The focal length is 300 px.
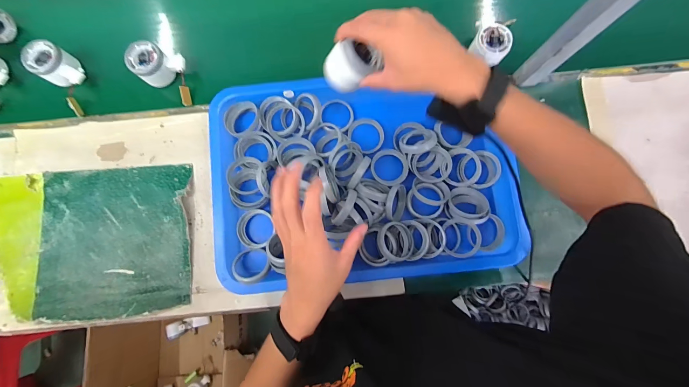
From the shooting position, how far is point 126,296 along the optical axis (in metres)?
0.477

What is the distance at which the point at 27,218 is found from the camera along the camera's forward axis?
49.9 centimetres

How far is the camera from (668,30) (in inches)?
38.95

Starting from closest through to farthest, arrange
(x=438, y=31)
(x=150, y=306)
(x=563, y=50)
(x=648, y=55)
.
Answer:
(x=438, y=31) → (x=563, y=50) → (x=150, y=306) → (x=648, y=55)

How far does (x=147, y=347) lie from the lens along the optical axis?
1110 millimetres

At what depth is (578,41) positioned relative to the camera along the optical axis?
394mm

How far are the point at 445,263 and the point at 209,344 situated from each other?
1078 millimetres

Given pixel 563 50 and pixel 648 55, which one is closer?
pixel 563 50

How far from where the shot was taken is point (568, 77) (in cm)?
53.1

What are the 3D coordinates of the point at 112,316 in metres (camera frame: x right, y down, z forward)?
(-0.369, 0.196, 0.477)

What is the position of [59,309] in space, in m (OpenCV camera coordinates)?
(-0.451, 0.183, 0.475)

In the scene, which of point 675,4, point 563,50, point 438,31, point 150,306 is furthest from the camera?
point 675,4

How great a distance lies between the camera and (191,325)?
1.152 m

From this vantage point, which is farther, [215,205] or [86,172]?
[86,172]

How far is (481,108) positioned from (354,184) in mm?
212

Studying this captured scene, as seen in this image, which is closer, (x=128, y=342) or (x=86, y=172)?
(x=86, y=172)

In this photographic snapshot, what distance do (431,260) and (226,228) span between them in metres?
0.318

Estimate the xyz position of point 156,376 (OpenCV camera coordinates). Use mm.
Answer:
(-708, 690, 1132)

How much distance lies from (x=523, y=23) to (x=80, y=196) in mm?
1233

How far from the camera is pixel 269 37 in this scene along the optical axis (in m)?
0.859

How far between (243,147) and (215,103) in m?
0.081

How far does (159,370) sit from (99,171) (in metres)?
0.986

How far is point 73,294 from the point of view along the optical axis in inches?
18.79
